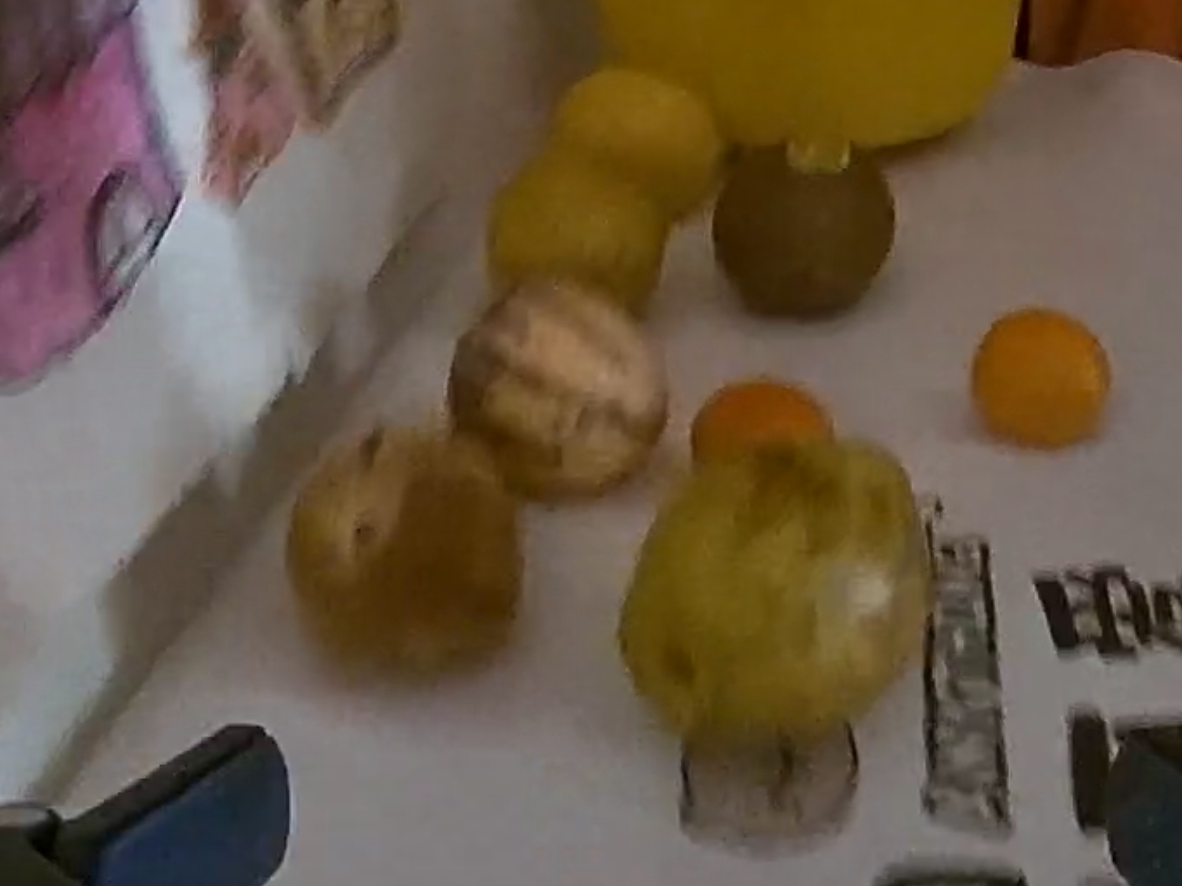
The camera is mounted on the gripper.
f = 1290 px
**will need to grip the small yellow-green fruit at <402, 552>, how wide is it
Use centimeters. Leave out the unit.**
4.7

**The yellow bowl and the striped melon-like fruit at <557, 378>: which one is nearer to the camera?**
striped melon-like fruit

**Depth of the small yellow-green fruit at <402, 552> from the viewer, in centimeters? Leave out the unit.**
24.0

